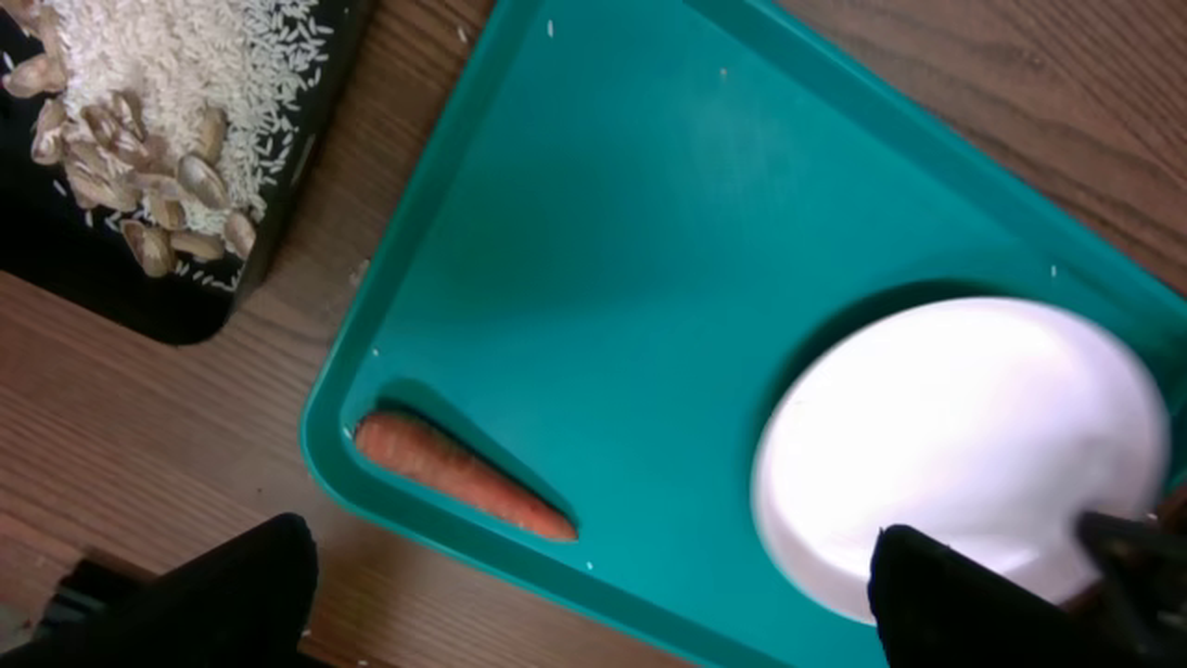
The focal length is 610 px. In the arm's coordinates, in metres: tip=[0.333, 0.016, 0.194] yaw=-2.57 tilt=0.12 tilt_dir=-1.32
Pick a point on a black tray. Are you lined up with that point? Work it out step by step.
Black tray: at (67, 256)
Where the gripper would land: (578, 263)
Error right in the image ≈ -0.225 m
Error up in the image ≈ 0.005 m
Image right, in the arm's axes = (cos(yaw), sin(yaw)) = (cos(-2.57), sin(-2.57)) = (-0.841, -0.541)
Image up, in the arm's axes = (-sin(yaw), cos(yaw)) = (0.541, -0.841)
Move = error right × image right + error up × image up = -0.225 × (-0.841, -0.541) + 0.005 × (0.541, -0.841) = (0.192, 0.118) m
New position = tip + move = (0.333, 0.016) + (0.192, 0.118) = (0.525, 0.134) m
Distance to move = √(0.192² + 0.118²) = 0.225 m
Lined up (within 0.02 m)? 0.225 ≥ 0.02, so no
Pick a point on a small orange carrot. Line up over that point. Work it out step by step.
Small orange carrot: at (401, 442)
Where the gripper would land: (578, 263)
Error right in the image ≈ -0.083 m
Error up in the image ≈ -0.080 m
Image right, in the arm's axes = (cos(yaw), sin(yaw)) = (cos(-2.57), sin(-2.57)) = (-0.841, -0.541)
Image up, in the arm's axes = (-sin(yaw), cos(yaw)) = (0.541, -0.841)
Move = error right × image right + error up × image up = -0.083 × (-0.841, -0.541) + (-0.080) × (0.541, -0.841) = (0.027, 0.112) m
New position = tip + move = (0.333, 0.016) + (0.027, 0.112) = (0.360, 0.128) m
Distance to move = √(0.027² + 0.112²) = 0.115 m
Lined up to begin with (within 0.02 m)? 0.115 ≥ 0.02, so no
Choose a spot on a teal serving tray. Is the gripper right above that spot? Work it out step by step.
Teal serving tray: at (690, 201)
Where the gripper would land: (578, 263)
Error right in the image ≈ 0.050 m
Error up in the image ≈ 0.030 m
Image right, in the arm's axes = (cos(yaw), sin(yaw)) = (cos(-2.57), sin(-2.57)) = (-0.841, -0.541)
Image up, in the arm's axes = (-sin(yaw), cos(yaw)) = (0.541, -0.841)
Move = error right × image right + error up × image up = 0.050 × (-0.841, -0.541) + 0.030 × (0.541, -0.841) = (-0.026, -0.052) m
New position = tip + move = (0.333, 0.016) + (-0.026, -0.052) = (0.307, -0.036) m
Distance to move = √((-0.026)² + (-0.052)²) = 0.058 m
Lined up (within 0.02 m)? 0.058 ≥ 0.02, so no
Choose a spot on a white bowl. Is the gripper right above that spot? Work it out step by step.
White bowl: at (970, 425)
Where the gripper would land: (578, 263)
Error right in the image ≈ 0.207 m
Error up in the image ≈ -0.085 m
Image right, in the arm's axes = (cos(yaw), sin(yaw)) = (cos(-2.57), sin(-2.57)) = (-0.841, -0.541)
Image up, in the arm's axes = (-sin(yaw), cos(yaw)) = (0.541, -0.841)
Move = error right × image right + error up × image up = 0.207 × (-0.841, -0.541) + (-0.085) × (0.541, -0.841) = (-0.220, -0.041) m
New position = tip + move = (0.333, 0.016) + (-0.220, -0.041) = (0.113, -0.025) m
Distance to move = √((-0.220)² + (-0.041)²) = 0.224 m
Lined up (within 0.02 m)? 0.224 ≥ 0.02, so no
